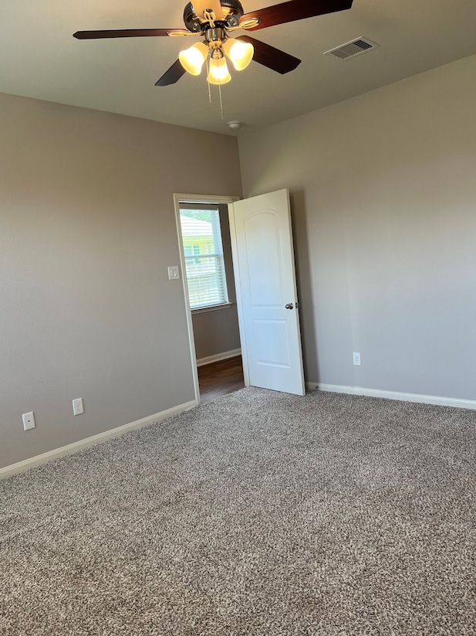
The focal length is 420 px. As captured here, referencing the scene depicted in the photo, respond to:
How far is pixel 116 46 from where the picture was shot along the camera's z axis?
245 centimetres

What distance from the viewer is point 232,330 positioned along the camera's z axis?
648 centimetres

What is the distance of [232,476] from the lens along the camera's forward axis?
2.75 m

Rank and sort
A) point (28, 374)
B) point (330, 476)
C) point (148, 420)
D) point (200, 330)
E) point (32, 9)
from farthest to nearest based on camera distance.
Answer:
point (200, 330) → point (148, 420) → point (28, 374) → point (330, 476) → point (32, 9)

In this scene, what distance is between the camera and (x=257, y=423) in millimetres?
3622

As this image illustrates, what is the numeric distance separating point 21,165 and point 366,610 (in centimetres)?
337

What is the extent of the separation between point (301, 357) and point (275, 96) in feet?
7.66

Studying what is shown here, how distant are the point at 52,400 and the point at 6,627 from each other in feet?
5.68

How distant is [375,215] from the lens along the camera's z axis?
371 centimetres

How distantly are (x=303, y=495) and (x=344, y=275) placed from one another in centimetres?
220

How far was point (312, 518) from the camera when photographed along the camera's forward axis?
223cm

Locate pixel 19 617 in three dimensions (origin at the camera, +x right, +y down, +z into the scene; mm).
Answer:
(-906, 1239, 1754)

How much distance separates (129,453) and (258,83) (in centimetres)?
296

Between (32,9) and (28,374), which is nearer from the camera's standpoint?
(32,9)

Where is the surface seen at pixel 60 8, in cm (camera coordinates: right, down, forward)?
(-88, -153, 209)

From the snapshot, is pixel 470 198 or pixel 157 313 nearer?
pixel 470 198

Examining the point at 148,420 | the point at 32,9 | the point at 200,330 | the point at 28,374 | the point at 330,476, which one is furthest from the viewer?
the point at 200,330

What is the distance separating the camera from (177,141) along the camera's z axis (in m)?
4.02

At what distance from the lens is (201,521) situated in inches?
90.6

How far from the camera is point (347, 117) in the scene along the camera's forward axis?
376cm

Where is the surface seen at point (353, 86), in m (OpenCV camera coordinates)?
(0.95, -1.89, 3.44)

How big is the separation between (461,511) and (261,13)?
2.50 meters

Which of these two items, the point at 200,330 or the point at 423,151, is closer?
the point at 423,151
